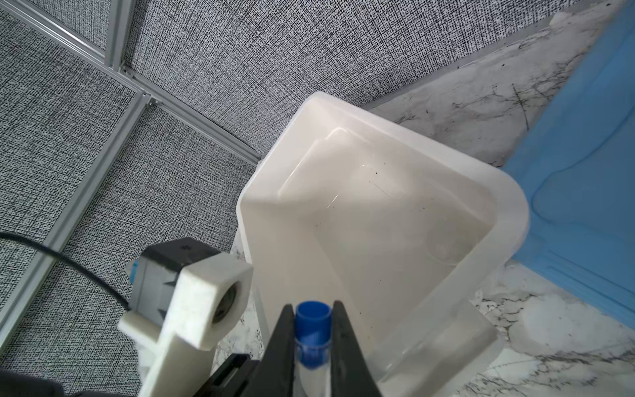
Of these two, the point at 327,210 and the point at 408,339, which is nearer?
the point at 408,339

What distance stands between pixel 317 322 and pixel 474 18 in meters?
0.50

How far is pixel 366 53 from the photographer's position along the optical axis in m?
0.46

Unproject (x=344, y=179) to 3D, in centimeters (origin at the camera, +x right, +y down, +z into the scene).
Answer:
(7.5, -2.1, 45.5)

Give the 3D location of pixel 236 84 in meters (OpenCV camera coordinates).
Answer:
(-0.198, -0.273, 0.612)

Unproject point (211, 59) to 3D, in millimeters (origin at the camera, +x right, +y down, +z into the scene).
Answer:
(-242, -307, 554)

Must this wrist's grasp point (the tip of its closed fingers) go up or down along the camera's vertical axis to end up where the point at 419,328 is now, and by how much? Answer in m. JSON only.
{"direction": "down", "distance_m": 0.028}

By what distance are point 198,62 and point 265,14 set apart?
0.779ft

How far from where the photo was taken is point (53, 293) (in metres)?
0.50

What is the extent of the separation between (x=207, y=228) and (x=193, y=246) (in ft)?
2.31

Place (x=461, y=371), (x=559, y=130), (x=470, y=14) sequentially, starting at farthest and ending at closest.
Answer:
(x=470, y=14) > (x=559, y=130) > (x=461, y=371)

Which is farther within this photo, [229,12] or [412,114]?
[229,12]

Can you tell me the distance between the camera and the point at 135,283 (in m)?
0.10

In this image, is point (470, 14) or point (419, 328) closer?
point (419, 328)

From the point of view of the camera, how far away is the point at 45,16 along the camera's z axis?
20.53 inches

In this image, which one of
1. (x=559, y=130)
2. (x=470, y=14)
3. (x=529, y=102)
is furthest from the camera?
(x=470, y=14)

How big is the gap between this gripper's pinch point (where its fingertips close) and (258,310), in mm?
176

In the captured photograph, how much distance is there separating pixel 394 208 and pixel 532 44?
29.2cm

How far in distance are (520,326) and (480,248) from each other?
0.17 metres

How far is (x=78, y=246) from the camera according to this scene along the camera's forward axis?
536 millimetres

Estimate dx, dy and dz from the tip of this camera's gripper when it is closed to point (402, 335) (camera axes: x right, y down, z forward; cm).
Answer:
(6.1, 3.6, 4.6)

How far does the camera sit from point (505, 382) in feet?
0.71

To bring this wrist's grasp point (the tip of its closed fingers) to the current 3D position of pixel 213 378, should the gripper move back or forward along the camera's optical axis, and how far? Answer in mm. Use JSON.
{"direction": "forward", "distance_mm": 42}

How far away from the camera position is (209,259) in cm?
11.0

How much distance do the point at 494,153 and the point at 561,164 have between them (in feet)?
0.22

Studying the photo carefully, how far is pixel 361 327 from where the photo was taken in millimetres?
331

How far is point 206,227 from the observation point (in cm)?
75.2
